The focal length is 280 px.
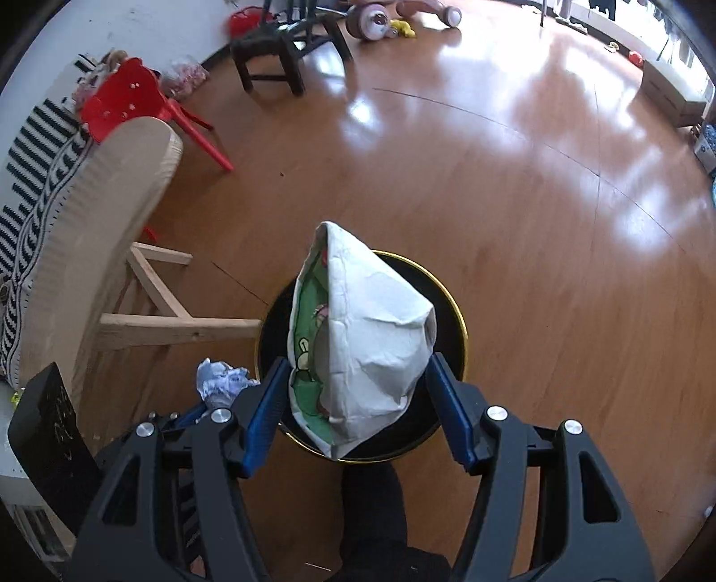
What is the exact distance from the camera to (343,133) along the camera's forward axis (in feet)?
2.377

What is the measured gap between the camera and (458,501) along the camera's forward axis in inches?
15.97

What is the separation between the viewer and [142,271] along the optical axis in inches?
16.79

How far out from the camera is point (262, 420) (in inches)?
2.98

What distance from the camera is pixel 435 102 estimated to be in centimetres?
70.1

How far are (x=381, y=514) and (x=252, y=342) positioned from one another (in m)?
0.449

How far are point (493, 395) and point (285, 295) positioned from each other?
41.7 cm

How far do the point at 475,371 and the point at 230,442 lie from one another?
0.500m

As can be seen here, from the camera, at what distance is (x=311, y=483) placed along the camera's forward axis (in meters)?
0.476

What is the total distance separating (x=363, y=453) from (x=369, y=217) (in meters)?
0.496

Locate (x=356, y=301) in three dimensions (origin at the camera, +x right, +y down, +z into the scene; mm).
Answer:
(-1, 3, 94)

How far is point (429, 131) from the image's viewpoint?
0.665m

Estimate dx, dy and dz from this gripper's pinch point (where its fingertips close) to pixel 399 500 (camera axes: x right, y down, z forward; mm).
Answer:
(70, 330, 255)

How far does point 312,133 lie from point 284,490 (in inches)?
38.73

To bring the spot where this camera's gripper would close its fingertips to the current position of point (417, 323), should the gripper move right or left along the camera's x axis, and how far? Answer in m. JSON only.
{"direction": "right", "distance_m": 0.021}

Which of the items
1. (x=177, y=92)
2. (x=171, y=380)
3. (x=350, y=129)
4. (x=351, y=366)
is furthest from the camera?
(x=177, y=92)

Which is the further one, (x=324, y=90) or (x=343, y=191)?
(x=324, y=90)

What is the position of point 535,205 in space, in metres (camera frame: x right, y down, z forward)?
(0.426, -0.213, 0.543)

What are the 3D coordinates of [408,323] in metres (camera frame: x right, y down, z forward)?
(0.018, 0.011, 0.099)

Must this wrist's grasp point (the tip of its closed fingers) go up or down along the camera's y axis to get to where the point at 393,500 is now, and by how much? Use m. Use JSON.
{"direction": "down", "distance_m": 0.318}

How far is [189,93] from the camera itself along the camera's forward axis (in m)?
1.197

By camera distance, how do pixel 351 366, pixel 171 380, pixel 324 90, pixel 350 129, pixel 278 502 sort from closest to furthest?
1. pixel 351 366
2. pixel 278 502
3. pixel 171 380
4. pixel 350 129
5. pixel 324 90

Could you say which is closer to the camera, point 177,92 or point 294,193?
point 294,193

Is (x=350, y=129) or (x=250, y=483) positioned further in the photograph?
(x=350, y=129)

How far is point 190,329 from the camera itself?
38.1 cm

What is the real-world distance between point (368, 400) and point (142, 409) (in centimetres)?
92.4

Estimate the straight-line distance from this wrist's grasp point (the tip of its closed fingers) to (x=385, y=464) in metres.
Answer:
0.406
